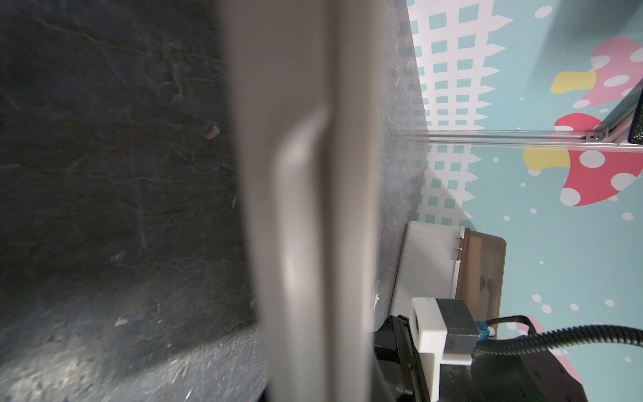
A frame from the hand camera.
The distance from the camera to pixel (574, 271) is 0.562 m.
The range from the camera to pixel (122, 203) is 0.091 m.
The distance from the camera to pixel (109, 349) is 0.093 m.
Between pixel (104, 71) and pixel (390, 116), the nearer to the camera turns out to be pixel (104, 71).
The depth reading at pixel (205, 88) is 0.113 m.
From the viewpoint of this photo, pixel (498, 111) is 0.624 m away.
